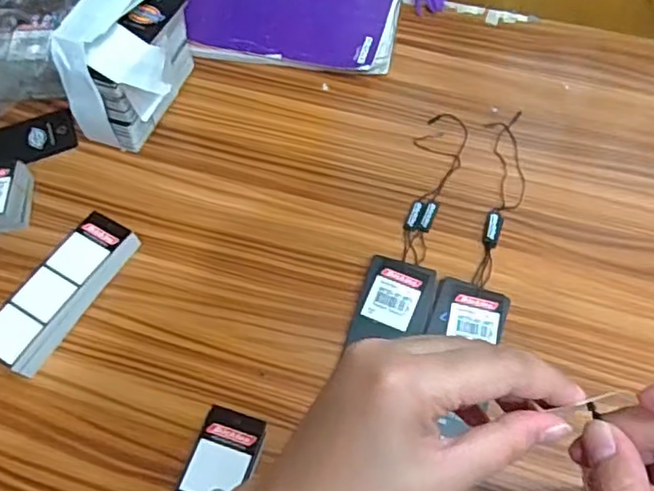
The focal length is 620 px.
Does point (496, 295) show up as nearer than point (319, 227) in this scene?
Yes

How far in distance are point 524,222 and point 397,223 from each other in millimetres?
99

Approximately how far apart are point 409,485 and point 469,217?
30.5 cm

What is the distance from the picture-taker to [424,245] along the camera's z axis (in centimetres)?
47.7

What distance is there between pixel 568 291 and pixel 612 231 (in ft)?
0.218

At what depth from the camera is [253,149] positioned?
0.542 meters

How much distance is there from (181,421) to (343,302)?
138mm

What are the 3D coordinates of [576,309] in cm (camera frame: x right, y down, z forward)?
(18.0, 4.6, 44.5)

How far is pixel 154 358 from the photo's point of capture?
0.451 meters

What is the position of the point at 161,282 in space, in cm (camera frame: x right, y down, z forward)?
(-12.6, 2.8, 48.0)

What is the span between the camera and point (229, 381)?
0.447m

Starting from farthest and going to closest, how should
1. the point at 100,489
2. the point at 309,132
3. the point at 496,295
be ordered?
the point at 309,132 → the point at 496,295 → the point at 100,489

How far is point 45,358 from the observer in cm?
43.8

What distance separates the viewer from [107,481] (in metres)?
0.411

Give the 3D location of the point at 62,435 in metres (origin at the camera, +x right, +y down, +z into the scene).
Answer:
(-0.175, 0.126, 0.423)

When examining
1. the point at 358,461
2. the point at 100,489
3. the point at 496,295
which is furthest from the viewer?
the point at 496,295

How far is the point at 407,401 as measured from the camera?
207 millimetres

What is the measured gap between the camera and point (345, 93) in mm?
561

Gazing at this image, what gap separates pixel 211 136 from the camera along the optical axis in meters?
0.550

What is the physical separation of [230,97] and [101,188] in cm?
14.1

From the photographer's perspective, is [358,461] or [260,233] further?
[260,233]

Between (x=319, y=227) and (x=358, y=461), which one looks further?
(x=319, y=227)

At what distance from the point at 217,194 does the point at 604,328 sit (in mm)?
315
